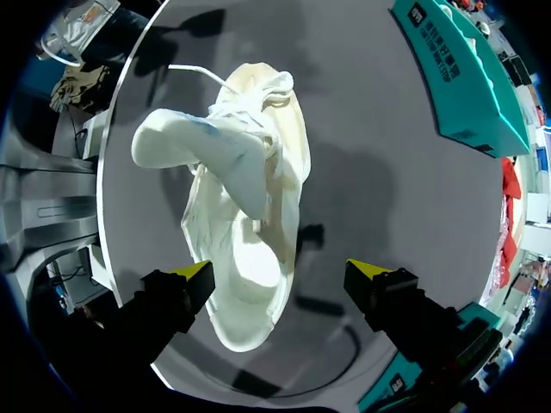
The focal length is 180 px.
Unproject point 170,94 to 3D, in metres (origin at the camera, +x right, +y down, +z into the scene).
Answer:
(-0.174, -0.170, 0.223)

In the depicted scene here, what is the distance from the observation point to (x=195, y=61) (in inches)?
8.63

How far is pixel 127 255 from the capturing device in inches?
9.36

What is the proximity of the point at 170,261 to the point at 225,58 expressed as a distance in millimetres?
325

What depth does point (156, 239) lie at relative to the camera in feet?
0.761

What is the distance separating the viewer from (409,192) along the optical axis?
212 millimetres

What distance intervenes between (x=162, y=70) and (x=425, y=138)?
1.540ft

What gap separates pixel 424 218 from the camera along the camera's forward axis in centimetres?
21.2

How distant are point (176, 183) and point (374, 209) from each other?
0.271m

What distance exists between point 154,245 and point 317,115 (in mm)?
304

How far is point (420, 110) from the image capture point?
20.5 centimetres

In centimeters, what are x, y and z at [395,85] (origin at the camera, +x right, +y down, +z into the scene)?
(19.1, -18.2, 20.6)

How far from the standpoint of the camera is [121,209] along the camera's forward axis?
0.235 meters

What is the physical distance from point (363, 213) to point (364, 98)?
163mm

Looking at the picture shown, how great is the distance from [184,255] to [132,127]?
0.794 feet

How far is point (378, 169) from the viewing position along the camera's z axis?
0.701 ft

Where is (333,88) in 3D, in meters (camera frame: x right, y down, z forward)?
(0.078, -0.154, 0.212)

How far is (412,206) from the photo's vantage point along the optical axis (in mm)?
212
